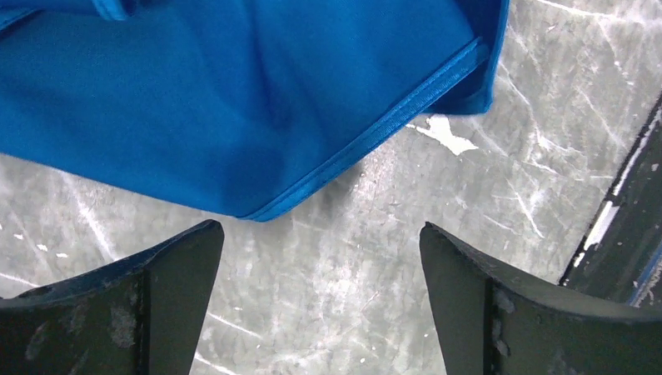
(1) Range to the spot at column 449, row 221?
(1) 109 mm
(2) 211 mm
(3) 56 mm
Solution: 2
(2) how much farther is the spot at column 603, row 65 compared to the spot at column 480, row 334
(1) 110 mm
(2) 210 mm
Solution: 1
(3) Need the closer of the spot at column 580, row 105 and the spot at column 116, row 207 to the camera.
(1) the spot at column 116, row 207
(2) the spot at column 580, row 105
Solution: 1
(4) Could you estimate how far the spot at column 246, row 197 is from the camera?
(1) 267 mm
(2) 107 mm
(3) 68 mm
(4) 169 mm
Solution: 4
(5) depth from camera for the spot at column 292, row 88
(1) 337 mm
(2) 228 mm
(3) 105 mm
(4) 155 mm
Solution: 4
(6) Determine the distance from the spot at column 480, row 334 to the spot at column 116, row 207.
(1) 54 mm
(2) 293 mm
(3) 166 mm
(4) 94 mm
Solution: 3
